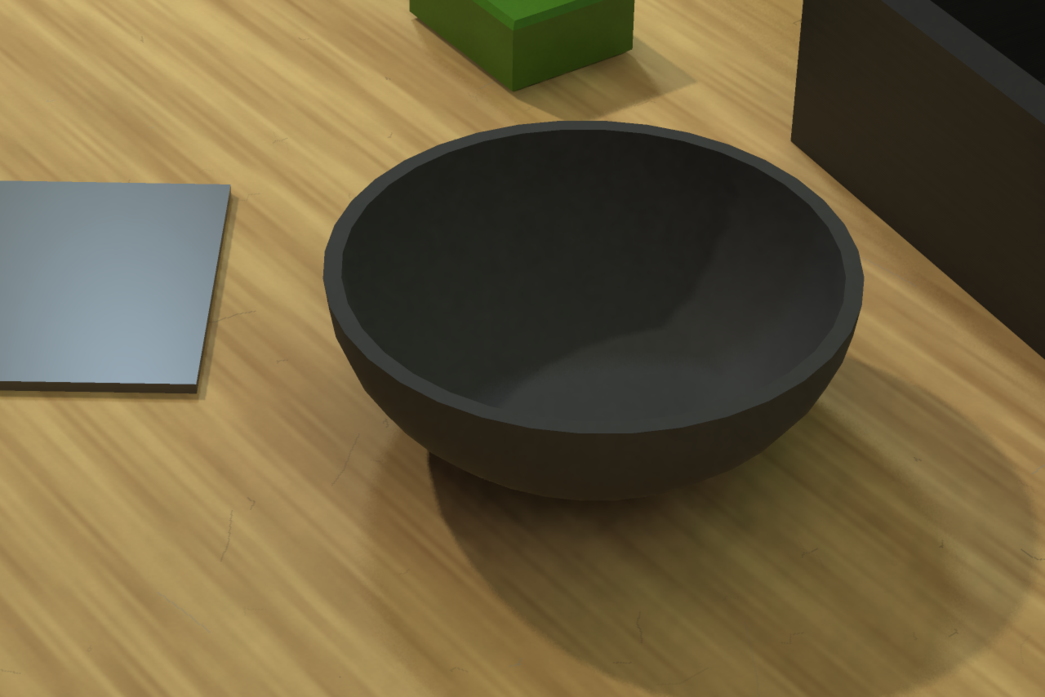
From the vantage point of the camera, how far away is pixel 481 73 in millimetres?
543

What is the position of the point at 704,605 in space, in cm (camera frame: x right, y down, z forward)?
(2.9, 4.0, 41.7)

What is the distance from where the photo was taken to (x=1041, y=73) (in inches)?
21.19

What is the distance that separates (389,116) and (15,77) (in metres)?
0.078

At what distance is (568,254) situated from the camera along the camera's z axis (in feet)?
1.556

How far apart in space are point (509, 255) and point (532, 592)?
7.7 centimetres

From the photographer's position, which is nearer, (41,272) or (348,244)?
(348,244)

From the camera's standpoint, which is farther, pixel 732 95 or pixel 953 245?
pixel 732 95

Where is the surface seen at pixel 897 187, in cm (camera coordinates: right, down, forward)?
(7.0, -3.0, 49.5)

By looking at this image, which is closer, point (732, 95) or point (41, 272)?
point (41, 272)

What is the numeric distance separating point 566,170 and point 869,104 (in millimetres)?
63

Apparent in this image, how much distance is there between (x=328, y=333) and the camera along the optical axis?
472 mm

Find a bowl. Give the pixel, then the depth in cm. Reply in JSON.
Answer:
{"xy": [592, 304], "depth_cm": 47.2}

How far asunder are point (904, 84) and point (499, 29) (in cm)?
9.0

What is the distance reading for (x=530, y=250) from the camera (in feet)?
1.552

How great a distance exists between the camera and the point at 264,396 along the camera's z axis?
1.500 feet

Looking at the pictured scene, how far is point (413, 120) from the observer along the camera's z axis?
52.9 centimetres

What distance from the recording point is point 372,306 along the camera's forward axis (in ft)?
1.474
